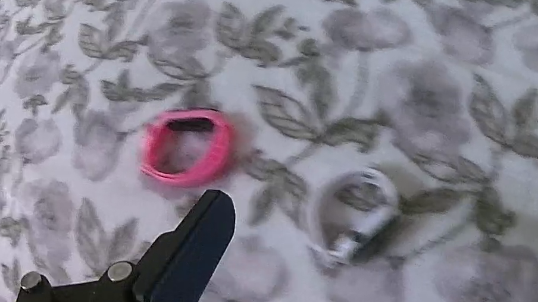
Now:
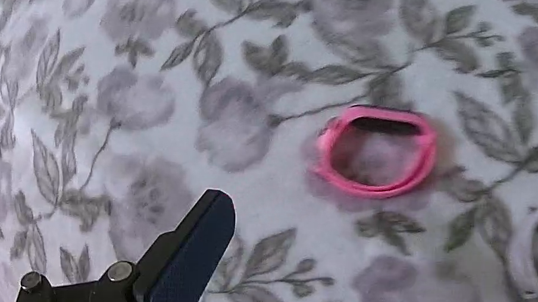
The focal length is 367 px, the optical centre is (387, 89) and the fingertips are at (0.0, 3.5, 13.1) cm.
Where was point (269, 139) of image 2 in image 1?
[119, 151]
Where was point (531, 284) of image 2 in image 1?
[323, 252]
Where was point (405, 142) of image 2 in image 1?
[210, 136]
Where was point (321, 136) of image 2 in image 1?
[144, 142]
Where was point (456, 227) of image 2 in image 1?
[255, 203]
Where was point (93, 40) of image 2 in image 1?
[9, 101]
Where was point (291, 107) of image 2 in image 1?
[132, 124]
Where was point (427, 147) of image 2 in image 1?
[219, 136]
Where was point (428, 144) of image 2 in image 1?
[221, 134]
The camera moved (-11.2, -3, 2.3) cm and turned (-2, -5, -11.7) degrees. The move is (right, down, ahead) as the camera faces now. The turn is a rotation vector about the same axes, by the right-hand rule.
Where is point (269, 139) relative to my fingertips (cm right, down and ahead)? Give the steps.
Same point in image 1: (119, 151)
Lens distortion: too large to triangulate
Depth ≈ 20.2 cm
Right of the camera ≈ -6.7 cm
Down from the camera ≈ 2.9 cm
From the fingertips = (right, down, depth) − fingertips = (-6.7, 2.9, 20.2) − (0.0, 3.5, 13.1) = (-6.7, -0.6, 7.1) cm
Would the fingertips close on that exact spot? no
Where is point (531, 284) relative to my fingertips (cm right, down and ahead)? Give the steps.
Same point in image 1: (323, 252)
Lens distortion: too large to triangulate
Depth ≈ 17.9 cm
Right of the camera ≈ 8.3 cm
Down from the camera ≈ 11.3 cm
From the fingertips = (right, down, depth) − fingertips = (8.3, 11.3, 17.9) − (0.0, 3.5, 13.1) = (8.3, 7.8, 4.8) cm
Would the fingertips close on that exact spot? no
